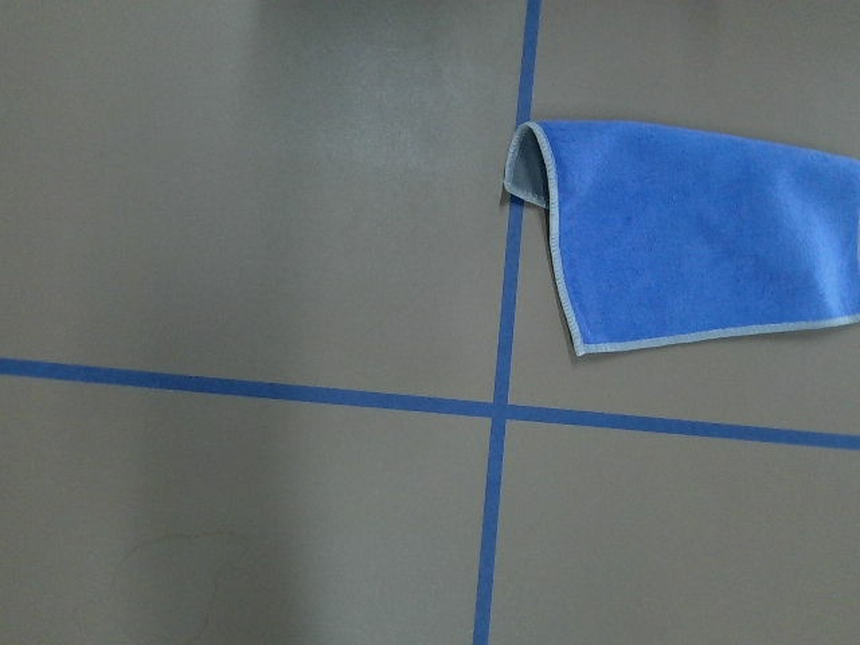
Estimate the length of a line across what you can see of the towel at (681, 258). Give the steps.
True span ≈ 15.1 cm
Endpoints: (681, 128), (681, 341)
Apparent span = 341 − 128 = 213 px
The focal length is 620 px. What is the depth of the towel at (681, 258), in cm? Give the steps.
Depth = focal length × true span / apparent span = 620 × 15.1 / 213 = 44.0 cm
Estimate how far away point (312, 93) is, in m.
0.42
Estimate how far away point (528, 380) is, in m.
0.42
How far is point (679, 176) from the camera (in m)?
0.44
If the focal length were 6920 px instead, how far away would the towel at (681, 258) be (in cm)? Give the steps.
Depth = focal length × true span / apparent span = 6920 × 15.1 / 213 = 490.6 cm
